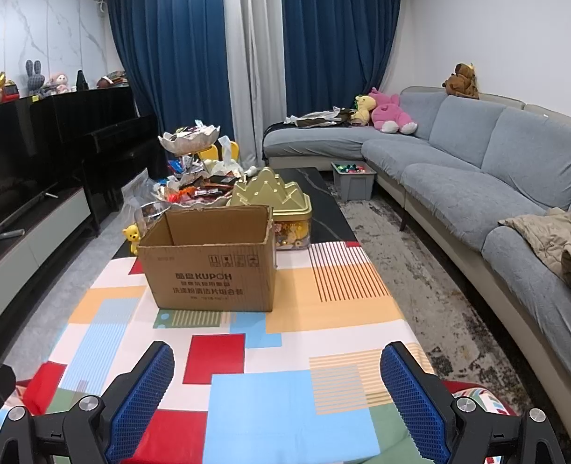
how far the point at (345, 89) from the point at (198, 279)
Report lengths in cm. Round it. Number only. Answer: 281
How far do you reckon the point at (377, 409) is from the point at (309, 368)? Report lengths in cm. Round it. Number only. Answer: 12
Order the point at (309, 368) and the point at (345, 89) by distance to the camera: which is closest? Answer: point at (309, 368)
